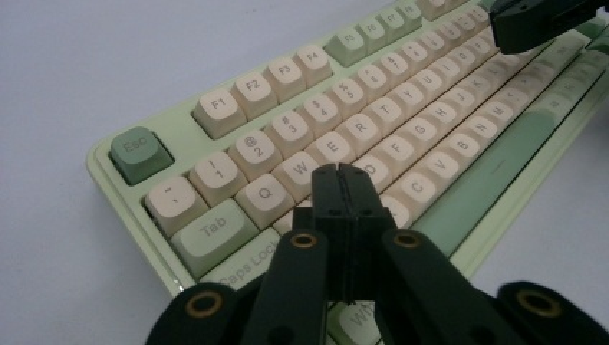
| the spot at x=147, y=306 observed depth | 12.5 cm |
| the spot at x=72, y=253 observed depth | 13.3 cm |
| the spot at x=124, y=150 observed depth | 11.9 cm |
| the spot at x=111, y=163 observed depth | 12.5 cm |
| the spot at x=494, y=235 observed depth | 13.4 cm |
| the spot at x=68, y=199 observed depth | 14.7 cm |
